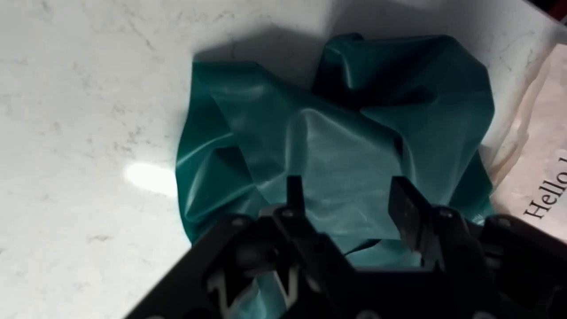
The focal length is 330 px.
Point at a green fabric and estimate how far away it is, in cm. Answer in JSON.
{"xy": [390, 118], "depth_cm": 17.1}
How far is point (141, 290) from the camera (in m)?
0.29
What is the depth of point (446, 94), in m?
0.17
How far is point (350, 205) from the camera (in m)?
0.21
